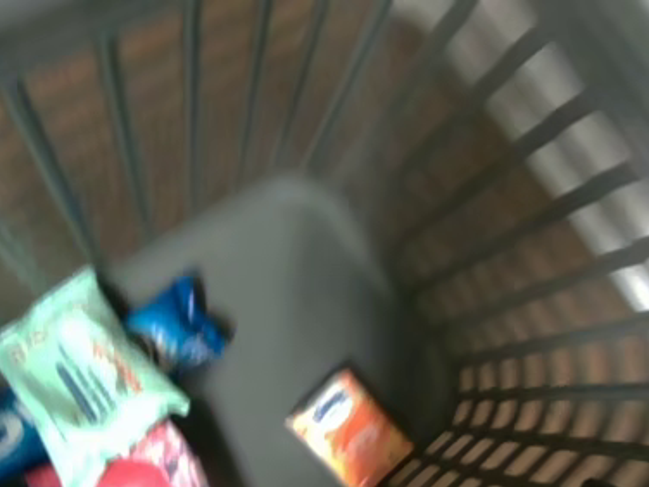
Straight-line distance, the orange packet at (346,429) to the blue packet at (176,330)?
5.1 in.
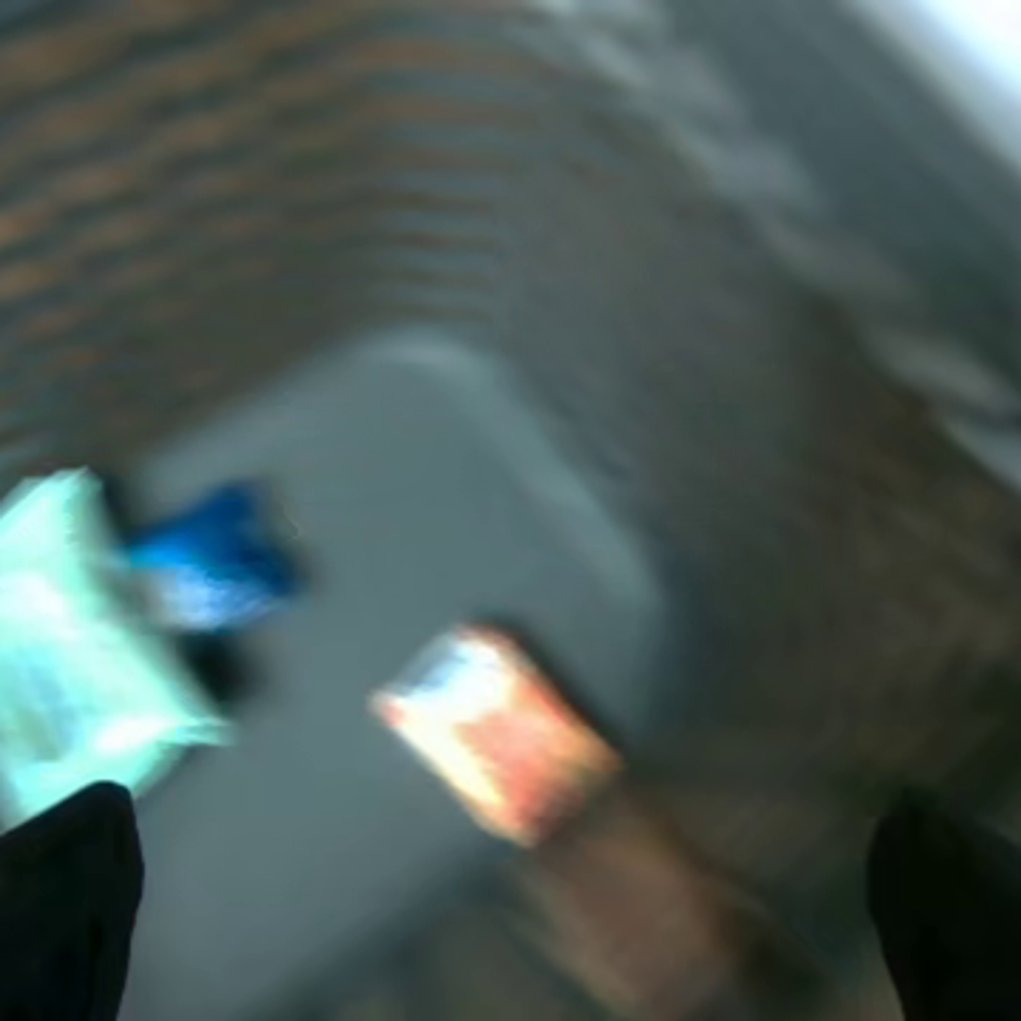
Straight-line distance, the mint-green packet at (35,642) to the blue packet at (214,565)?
2.8 in.
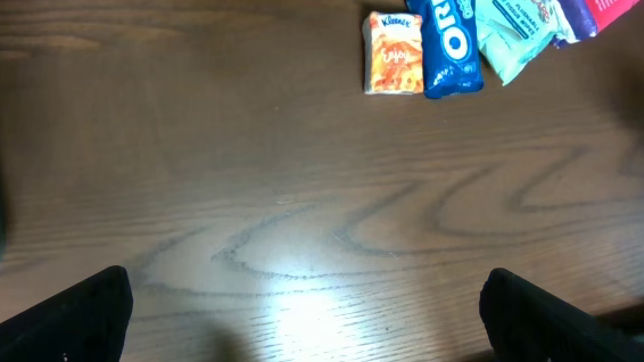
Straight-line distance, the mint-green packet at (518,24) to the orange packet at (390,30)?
4.9 in.
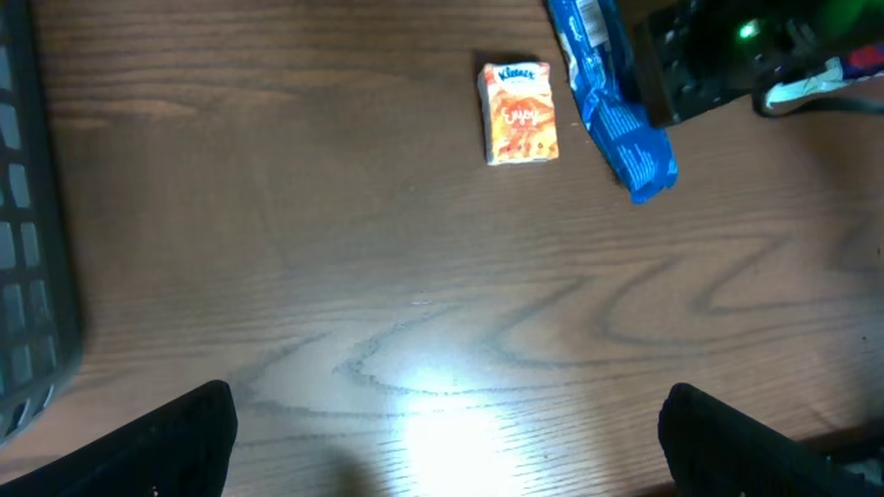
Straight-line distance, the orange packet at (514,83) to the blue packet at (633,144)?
4.2 in.
